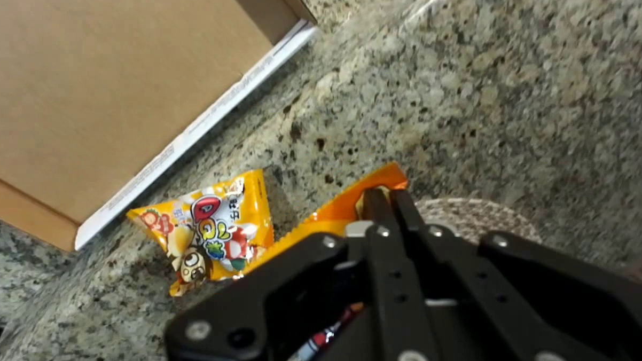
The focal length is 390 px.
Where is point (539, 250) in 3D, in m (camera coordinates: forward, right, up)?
(0.117, 0.065, -0.021)

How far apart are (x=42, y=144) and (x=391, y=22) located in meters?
0.331

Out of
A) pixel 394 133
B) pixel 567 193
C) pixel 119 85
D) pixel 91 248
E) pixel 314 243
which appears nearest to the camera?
pixel 314 243

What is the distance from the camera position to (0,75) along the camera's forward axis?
0.328m

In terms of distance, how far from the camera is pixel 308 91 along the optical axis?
309mm

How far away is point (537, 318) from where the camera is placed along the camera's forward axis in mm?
81

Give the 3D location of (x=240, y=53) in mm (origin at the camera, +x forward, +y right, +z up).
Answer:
(378, -78, 123)

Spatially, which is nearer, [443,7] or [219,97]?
[443,7]

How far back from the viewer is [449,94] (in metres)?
0.335

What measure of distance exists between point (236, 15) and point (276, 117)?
121 mm

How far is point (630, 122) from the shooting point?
417 millimetres

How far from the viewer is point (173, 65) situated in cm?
36.5

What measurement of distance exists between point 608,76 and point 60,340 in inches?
21.82

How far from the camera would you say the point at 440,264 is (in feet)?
0.370

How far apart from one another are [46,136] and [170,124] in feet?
0.355

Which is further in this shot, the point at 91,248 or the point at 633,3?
the point at 91,248

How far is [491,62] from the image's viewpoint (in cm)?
33.3
